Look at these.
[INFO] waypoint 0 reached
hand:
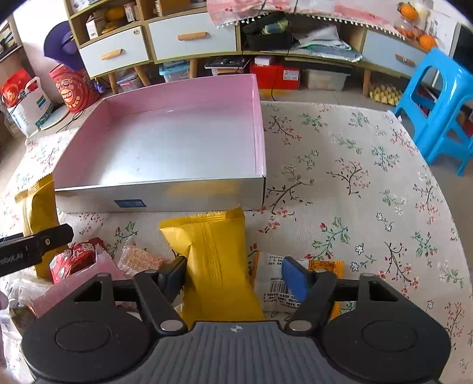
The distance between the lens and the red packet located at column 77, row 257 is 14.6 cm.
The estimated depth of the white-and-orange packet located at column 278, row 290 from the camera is 15.3 cm.
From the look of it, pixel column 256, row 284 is 15.9 cm from the camera.
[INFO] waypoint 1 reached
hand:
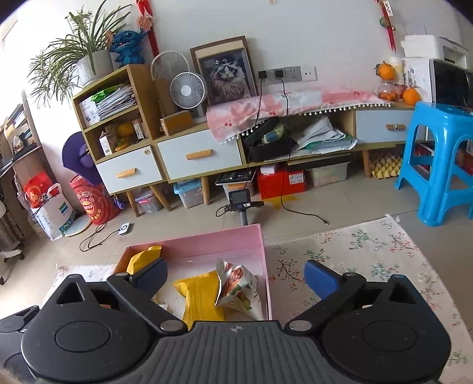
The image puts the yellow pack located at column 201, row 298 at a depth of 24.4 cm.
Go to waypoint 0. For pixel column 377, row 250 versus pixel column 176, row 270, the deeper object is pixel column 377, row 250.
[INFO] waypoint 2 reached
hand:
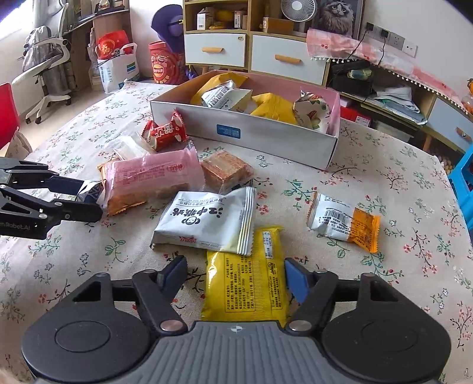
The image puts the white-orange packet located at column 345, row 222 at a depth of 17.9 cm.
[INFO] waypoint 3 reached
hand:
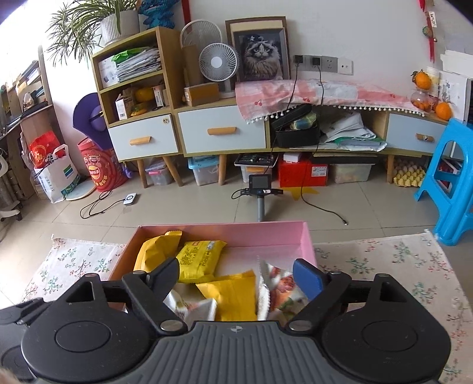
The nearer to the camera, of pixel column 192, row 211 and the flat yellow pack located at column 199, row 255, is the flat yellow pack located at column 199, row 255.
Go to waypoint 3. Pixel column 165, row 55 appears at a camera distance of 71.1 cm.
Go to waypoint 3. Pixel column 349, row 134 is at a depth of 81.8 cm.
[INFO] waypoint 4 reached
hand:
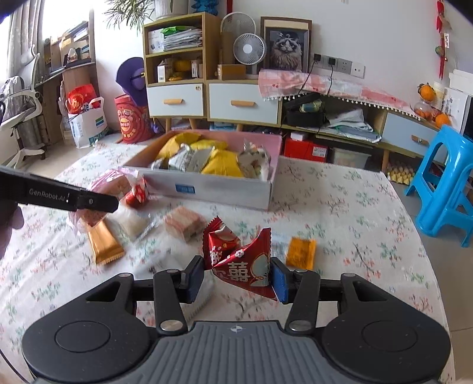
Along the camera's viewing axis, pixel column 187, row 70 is 110.4 cm out.
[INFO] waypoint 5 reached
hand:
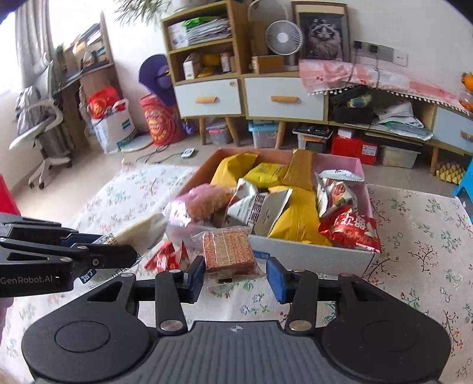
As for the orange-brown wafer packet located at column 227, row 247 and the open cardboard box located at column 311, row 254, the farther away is the open cardboard box.
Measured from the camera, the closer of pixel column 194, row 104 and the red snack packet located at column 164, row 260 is the red snack packet located at column 164, row 260.
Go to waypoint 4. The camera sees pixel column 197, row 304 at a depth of 19.6 cm.
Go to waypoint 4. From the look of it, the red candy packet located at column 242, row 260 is 11.9 cm from the camera.
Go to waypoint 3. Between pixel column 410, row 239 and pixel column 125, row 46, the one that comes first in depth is pixel column 410, row 239.
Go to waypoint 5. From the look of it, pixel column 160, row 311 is 6.2 cm from the camera.
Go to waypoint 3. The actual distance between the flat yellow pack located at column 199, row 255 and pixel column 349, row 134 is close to 84.9 cm.
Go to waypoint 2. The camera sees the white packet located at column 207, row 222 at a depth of 15.6 cm.
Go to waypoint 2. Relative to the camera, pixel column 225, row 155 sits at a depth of 21.8 cm.
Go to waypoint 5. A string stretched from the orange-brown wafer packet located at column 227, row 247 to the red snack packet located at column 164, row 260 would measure 12.5 cm.
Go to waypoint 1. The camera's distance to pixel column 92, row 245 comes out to 108.1 cm.
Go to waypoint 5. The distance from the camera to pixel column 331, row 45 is 80.8 cm.
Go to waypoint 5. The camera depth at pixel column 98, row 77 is 126.9 cm.
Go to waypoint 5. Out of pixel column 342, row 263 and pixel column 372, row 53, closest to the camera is pixel column 342, row 263.
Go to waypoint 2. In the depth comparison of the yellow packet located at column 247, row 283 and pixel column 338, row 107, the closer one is the yellow packet located at column 247, row 283.
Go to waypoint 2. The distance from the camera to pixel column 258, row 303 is 12.4 cm.
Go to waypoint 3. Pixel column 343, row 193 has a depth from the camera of 93.1 cm.
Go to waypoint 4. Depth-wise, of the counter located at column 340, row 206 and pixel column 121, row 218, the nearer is pixel column 121, row 218.
